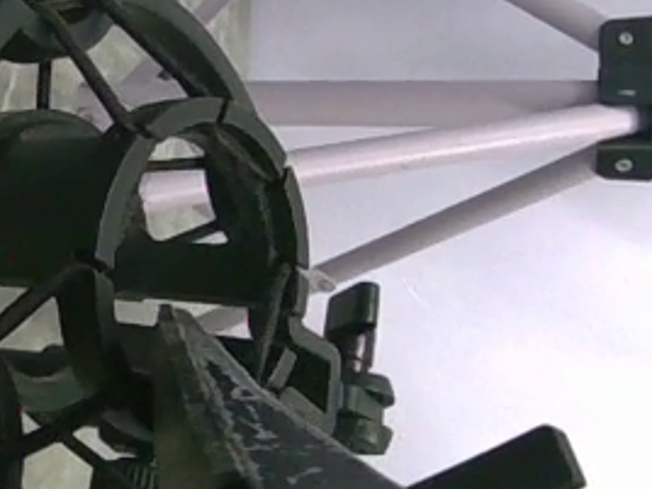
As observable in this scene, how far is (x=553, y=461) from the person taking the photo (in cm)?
37.5

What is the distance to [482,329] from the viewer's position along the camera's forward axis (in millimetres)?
881

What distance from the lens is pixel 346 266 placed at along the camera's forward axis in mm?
523

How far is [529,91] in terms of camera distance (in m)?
0.42

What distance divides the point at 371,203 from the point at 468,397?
0.565ft

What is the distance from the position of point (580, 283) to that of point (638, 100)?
47.8 cm

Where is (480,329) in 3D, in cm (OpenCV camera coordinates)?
(11.5, 6.6, 88.2)

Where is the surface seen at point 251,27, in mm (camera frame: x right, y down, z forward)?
(-67, -190, 927)

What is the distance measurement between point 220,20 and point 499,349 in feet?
1.11

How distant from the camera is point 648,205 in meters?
0.86

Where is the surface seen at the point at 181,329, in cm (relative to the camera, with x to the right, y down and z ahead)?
(-1.8, 1.0, 12.7)

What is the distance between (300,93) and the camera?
445 mm

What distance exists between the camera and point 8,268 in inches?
5.60

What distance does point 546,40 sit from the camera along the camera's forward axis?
0.88m

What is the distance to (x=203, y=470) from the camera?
0.09 metres
